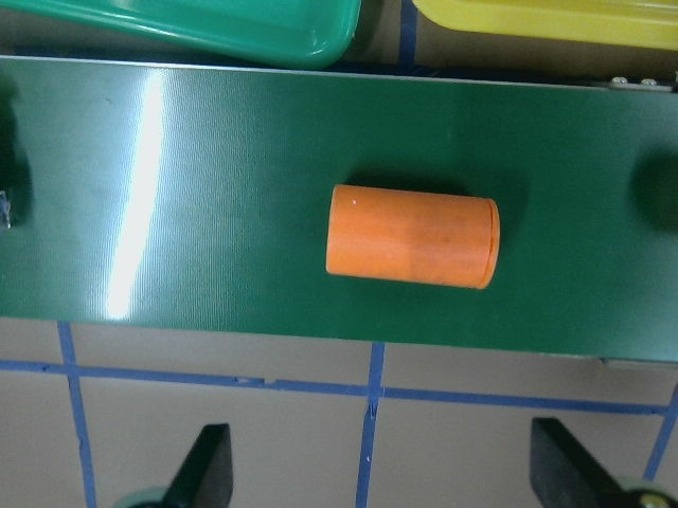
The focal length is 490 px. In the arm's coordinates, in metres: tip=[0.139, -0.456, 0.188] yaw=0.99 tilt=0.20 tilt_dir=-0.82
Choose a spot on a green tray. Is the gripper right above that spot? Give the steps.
Green tray: pixel (304, 34)
Going straight down, the gripper lands at: (372, 286)
Gap right in the image ≈ -0.039 m
Gap up in the image ≈ 0.141 m
Image right, in the arm's axes = (cos(yaw), sin(yaw)) = (cos(0.99), sin(0.99)) = (0.549, 0.836)
Image up, in the arm's axes = (-sin(yaw), cos(yaw)) = (-0.836, 0.549)
Move = gap right × image right + gap up × image up = -0.039 × (0.549, 0.836) + 0.141 × (-0.836, 0.549) = (-0.139, 0.045) m
Goal = tip + move = (0.139, -0.456) + (-0.139, 0.045) = (0.000, -0.411) m
Distance to move = √((-0.139)² + 0.045²) = 0.146 m
Lined up (within 0.02 m)? 0.146 ≥ 0.02, so no
